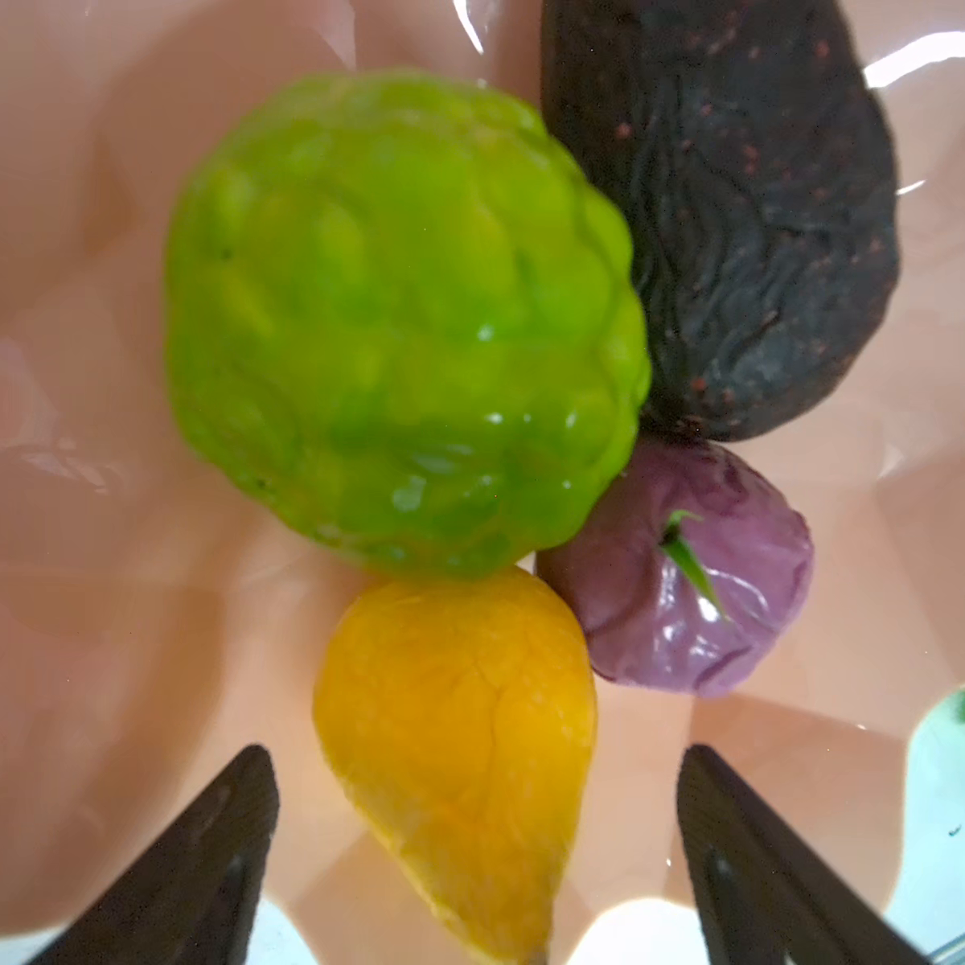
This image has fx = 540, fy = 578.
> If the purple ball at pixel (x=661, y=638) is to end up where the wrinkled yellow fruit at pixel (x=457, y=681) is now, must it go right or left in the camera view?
Left.
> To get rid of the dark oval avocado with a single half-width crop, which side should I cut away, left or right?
Right.
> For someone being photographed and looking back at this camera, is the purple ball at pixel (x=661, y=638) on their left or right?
Left.
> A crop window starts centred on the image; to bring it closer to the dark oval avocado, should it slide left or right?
Right.
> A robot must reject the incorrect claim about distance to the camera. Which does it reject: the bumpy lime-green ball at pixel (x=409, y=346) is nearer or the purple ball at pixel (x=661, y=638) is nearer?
The purple ball is nearer.
